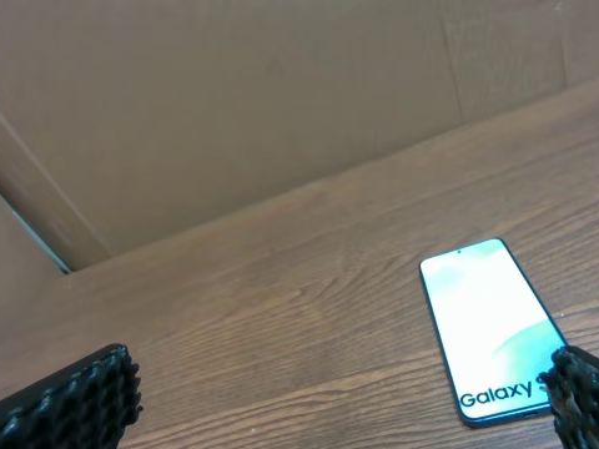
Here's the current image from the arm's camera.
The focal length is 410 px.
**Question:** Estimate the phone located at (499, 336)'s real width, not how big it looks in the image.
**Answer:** Probably around 0.073 m.

